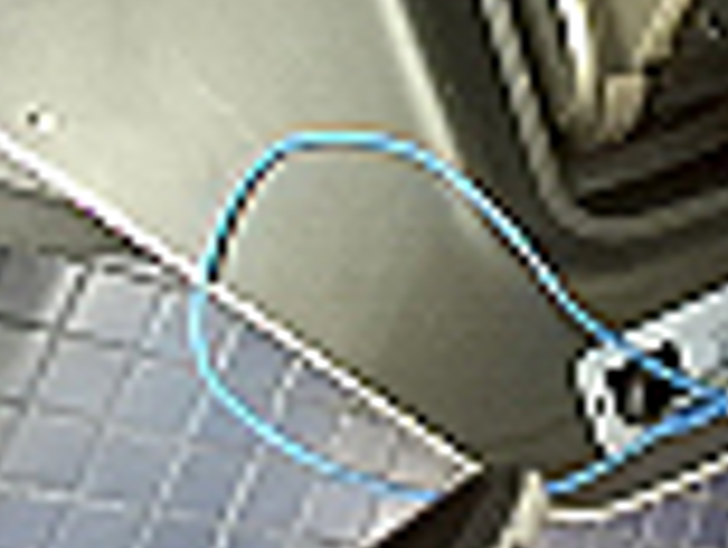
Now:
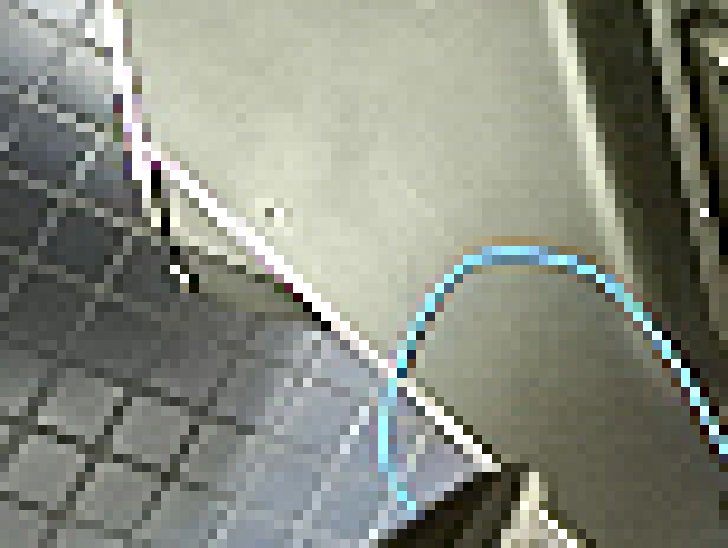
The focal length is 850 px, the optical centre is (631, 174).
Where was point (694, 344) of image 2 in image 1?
[527, 214]
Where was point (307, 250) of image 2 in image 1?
[84, 156]
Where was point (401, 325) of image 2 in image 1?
[204, 230]
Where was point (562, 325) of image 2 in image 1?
[386, 209]
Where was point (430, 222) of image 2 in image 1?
[228, 116]
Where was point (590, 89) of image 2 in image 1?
out of view
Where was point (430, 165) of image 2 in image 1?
[221, 56]
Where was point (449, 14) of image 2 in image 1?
out of view
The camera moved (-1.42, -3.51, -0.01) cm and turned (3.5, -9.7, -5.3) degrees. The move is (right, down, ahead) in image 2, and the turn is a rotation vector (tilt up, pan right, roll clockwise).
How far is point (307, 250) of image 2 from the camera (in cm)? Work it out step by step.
Match in image 1: (84, 156)
Lens distortion: small
Corrected for the turn = (84, 156) rotated by (-3.5, 9.7, 5.3) degrees = (271, 167)
Disparity in y = 167 - 250 = -83 px
Pixels from centre = 167 - 174 = -7 px
Depth = (focal length × move down - pixels from centre × move ahead) / disparity = (850 × (-3.51) - (-7) × (-0.01)) / (-83) = (-2983.5 - 0.07) / (-83) = -2983.57 / (-83) = 35.9 cm
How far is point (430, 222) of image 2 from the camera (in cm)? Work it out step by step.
Match in image 1: (228, 116)
Lens distortion: small
Corrected for the turn = (228, 116) rotated by (-3.5, 9.7, 5.3) degrees = (398, 142)
Disparity in y = 142 - 222 = -80 px
Pixels from centre = 142 - 174 = -32 px
Depth = (focal length × move down - pixels from centre × move ahead) / disparity = (850 × (-3.51) - (-32) × (-0.01)) / (-80) = (-2983.5 - 0.32) / (-80) = -2983.82 / (-80) = 37.3 cm
